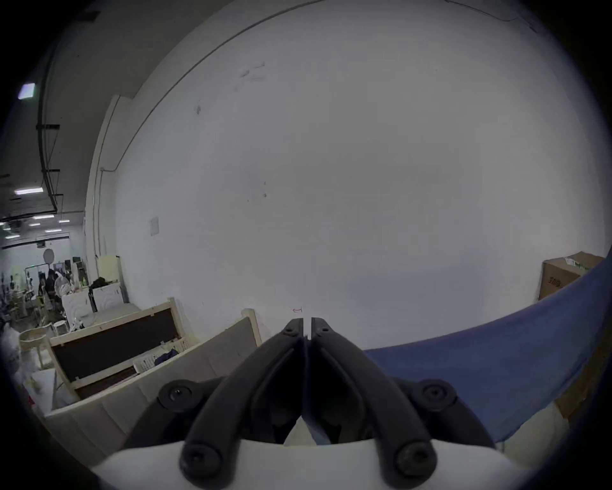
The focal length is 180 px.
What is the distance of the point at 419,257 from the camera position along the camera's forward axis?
59.0 cm

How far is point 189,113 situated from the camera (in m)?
1.014

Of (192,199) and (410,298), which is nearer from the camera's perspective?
(410,298)

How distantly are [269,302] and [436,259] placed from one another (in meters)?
0.764

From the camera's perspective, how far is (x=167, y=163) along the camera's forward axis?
3.758 feet

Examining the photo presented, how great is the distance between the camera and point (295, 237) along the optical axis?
0.766 m

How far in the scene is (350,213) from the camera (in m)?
0.671

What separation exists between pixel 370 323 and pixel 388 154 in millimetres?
681

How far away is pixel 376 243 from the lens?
0.647 m

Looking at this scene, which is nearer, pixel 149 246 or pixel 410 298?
pixel 410 298

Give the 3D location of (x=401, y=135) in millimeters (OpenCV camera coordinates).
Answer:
(369, -427, 554)

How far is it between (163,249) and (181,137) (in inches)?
36.78

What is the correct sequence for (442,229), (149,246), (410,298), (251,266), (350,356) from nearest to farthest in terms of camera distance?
1. (350,356)
2. (442,229)
3. (410,298)
4. (251,266)
5. (149,246)

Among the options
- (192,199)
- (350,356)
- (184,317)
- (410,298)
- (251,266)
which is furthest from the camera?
(184,317)

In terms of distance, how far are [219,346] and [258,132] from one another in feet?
3.326

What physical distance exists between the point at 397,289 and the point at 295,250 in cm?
44.3

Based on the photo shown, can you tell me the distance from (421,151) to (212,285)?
1.261 m

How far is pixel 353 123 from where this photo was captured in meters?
0.616

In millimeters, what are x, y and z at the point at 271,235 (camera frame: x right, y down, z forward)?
(-159, -45, 810)

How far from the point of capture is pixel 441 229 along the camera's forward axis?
547 millimetres

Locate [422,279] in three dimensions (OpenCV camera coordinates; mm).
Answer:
(441, 128, 591)

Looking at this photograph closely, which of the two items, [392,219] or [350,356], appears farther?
[392,219]

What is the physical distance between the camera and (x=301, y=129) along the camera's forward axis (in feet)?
2.300
